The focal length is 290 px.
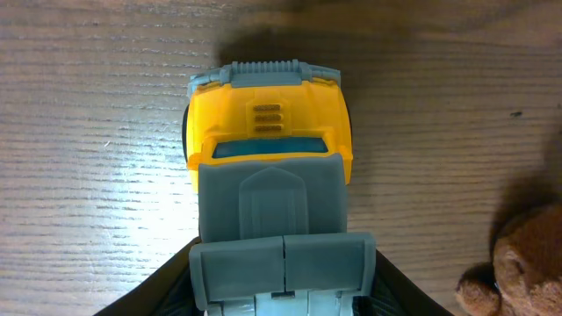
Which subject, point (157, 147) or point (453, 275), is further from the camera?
point (453, 275)

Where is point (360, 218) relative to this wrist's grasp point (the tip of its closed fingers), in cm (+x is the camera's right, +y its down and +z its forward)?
(4.5, -0.1, 6.1)

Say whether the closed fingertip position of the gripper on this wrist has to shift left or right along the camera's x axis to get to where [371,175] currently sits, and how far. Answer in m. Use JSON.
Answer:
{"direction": "right", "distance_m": 0.049}

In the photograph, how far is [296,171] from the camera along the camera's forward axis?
77mm

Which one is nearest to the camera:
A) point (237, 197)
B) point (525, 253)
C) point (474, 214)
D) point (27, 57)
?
point (237, 197)

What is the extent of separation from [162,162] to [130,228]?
43 millimetres

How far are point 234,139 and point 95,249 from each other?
0.12 meters

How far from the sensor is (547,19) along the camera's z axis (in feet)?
0.42

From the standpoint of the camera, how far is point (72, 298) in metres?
0.16

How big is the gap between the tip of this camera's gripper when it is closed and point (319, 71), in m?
0.07

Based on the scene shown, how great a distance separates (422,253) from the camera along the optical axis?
0.17 metres

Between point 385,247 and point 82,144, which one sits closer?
point 82,144

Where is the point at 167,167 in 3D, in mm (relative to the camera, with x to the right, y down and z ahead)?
(-54, 5, 139)

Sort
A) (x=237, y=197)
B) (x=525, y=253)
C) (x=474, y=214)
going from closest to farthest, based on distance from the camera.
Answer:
(x=237, y=197) → (x=525, y=253) → (x=474, y=214)

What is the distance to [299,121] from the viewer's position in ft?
0.29

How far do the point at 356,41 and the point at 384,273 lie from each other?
0.10 m

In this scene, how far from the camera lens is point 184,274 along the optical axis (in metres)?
0.07

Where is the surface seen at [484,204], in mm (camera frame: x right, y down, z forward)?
(115, 27, 158)

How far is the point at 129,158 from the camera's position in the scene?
5.38 inches

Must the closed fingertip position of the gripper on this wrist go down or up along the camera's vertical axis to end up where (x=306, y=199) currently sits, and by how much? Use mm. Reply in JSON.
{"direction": "up", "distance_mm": 23}

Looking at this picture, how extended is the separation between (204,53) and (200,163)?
6.6cm

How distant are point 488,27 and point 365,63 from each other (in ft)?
0.19

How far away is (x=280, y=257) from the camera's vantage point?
0.230 ft

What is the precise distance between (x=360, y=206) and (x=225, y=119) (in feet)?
0.32

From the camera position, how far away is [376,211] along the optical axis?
0.509 ft

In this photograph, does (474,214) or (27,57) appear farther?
(474,214)

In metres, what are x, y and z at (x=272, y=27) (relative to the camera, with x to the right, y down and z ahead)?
(-0.002, -0.055, 0.121)
